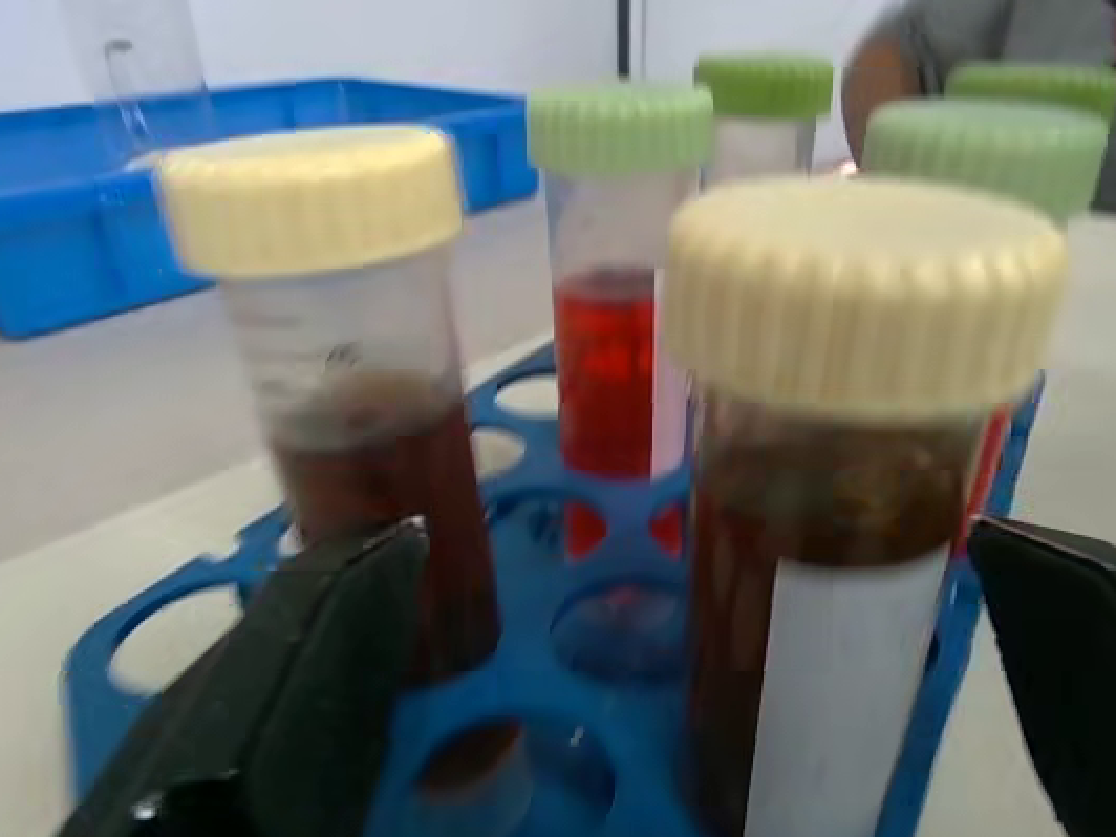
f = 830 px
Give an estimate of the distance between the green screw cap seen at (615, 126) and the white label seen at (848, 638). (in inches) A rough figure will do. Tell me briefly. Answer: Somewhere around 4 in.
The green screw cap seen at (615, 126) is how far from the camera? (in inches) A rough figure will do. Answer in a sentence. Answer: I'd say 6 in.
